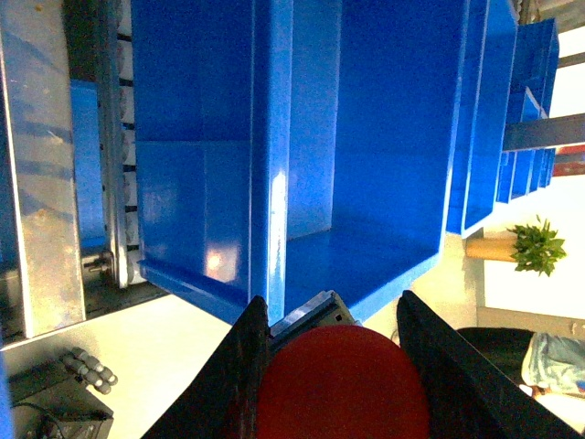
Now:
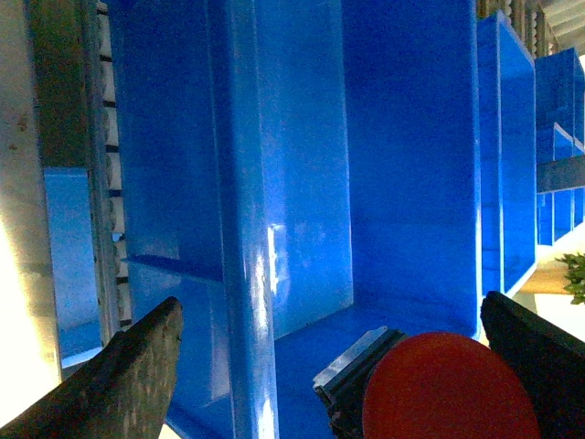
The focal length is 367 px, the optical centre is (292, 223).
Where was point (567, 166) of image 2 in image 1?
[532, 128]
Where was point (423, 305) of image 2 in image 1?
[394, 229]
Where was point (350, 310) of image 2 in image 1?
[328, 232]
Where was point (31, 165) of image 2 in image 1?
[59, 31]
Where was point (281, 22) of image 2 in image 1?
out of view
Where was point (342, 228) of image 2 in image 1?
[327, 155]
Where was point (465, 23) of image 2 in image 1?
out of view
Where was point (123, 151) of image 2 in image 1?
[138, 40]
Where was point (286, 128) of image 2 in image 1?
hidden
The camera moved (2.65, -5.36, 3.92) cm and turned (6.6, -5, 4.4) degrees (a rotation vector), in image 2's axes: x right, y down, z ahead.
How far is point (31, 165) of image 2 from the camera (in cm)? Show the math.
Same point in image 1: (59, 31)
Lens distortion: small
Without the rotation = (59, 31) rotated by (-6.6, 5, -4.4) degrees = (100, 105)
Parallax in x = 100 − 31 = 69 px
Pixels from centre = 100 − 292 = -192 px
Depth = (focal length × move right − pixels from centre × move ahead) ÷ parallax = (367 × 2.65 − (-192) × 3.92) ÷ 69 = (972.55 − (-752.64)) ÷ 69 = 1725.19 ÷ 69 = 25.0 cm
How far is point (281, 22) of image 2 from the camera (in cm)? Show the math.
Same point in image 1: out of view, so can't triangulate
Depth by eye ≈ 43.8 cm
